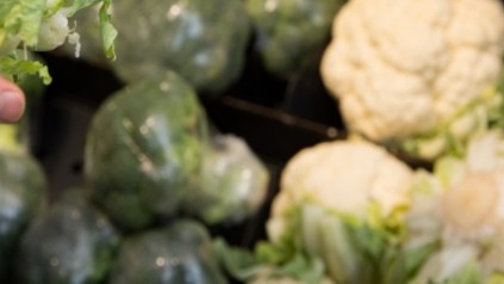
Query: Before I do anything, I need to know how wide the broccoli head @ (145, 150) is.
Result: Maybe 0.12 metres.
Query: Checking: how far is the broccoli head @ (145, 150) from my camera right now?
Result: Somewhere near 1.46 metres.
